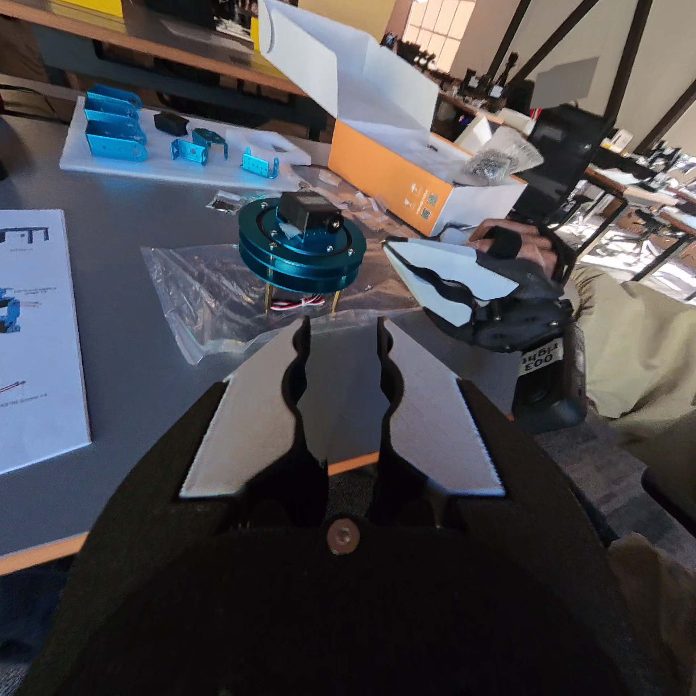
closer one (the point at (230, 94), the point at (335, 233)): point at (335, 233)
nearer to lens (the point at (549, 451) / the point at (629, 591)): point at (629, 591)
the point at (602, 396) distance from viewpoint (inches): 12.0
the point at (681, 172) range from camera (inches): 121.2
the point at (7, 65) range from camera (inches): 61.9
point-to-point distance the point at (681, 172)–the point at (335, 233) (inches): 190.2
